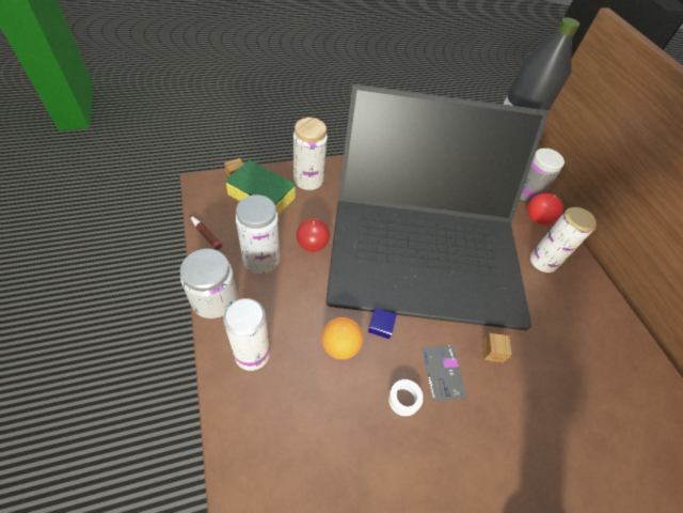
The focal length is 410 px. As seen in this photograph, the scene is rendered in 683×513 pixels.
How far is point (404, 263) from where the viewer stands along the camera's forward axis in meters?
0.752

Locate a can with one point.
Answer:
(248, 333)

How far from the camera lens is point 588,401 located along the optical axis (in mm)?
648

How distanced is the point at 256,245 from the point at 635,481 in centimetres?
65.0

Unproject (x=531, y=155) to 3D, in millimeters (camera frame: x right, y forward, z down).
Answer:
(358, 774, -189)

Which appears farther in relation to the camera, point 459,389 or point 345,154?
point 345,154

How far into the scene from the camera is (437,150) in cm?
77.4

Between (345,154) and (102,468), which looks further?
(102,468)

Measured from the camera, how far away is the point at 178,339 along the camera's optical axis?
147.6 centimetres

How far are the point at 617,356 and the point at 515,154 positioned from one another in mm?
394

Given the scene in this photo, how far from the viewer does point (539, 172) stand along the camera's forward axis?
2.701ft

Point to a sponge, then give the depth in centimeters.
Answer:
(260, 184), 79.3 centimeters

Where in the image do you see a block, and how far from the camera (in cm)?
(382, 323), 66.8 cm

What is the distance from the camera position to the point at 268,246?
0.662 m

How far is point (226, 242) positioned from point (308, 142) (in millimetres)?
235

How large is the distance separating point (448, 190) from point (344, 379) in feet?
1.374

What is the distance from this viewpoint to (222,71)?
244.4 cm

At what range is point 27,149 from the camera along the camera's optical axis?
6.345 feet

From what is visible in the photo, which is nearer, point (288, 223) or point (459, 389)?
point (459, 389)

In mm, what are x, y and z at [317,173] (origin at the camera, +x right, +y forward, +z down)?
(-47, 814, -163)
